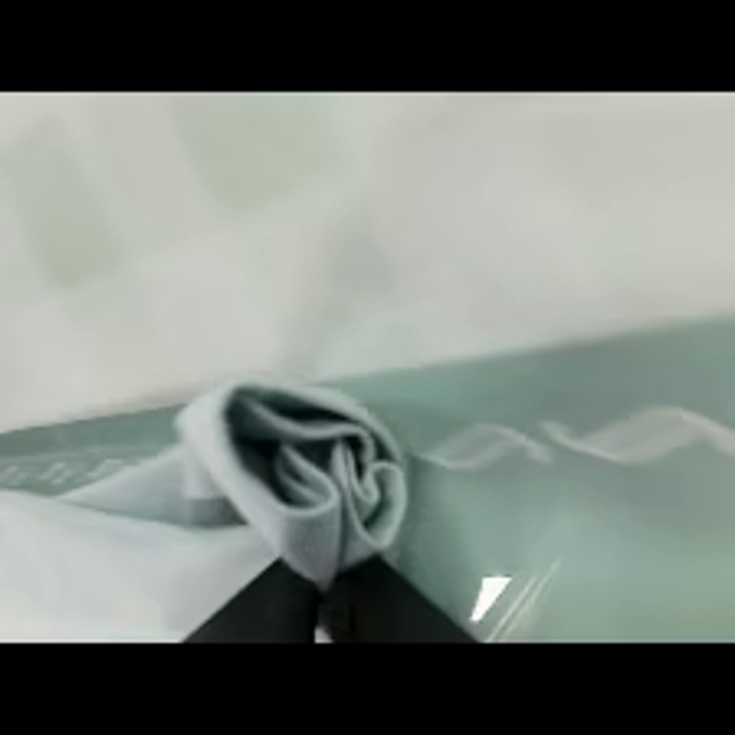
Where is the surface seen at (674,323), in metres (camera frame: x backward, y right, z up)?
(-0.131, 0.062, 0.015)

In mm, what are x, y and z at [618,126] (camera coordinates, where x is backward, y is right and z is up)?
(-121, 48, 45)

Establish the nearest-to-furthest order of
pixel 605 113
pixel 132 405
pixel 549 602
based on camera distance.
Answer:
1. pixel 605 113
2. pixel 549 602
3. pixel 132 405

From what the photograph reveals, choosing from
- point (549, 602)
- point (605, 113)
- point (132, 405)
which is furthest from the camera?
point (132, 405)

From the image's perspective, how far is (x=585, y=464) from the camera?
15.4 cm

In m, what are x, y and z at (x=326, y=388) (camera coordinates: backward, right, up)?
(-0.186, 0.002, 0.005)

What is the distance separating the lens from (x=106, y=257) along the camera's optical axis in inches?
8.42

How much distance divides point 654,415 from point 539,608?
0.056 metres

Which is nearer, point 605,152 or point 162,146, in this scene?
point 605,152

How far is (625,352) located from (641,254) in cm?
1.9

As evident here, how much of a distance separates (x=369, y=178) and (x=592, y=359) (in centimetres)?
5.7

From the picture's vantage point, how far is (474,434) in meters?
0.167

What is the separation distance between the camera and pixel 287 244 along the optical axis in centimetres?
17.3

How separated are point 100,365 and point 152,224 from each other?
0.201 ft

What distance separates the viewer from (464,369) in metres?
0.161

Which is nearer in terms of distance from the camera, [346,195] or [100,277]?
[346,195]

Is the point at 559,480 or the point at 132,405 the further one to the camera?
the point at 132,405

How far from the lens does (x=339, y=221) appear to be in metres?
0.161

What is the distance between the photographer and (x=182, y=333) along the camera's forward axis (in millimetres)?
210

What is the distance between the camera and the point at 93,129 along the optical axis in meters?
0.192

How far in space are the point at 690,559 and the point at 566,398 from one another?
40mm

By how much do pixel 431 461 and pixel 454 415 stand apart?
14 mm

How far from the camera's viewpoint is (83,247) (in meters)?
0.217
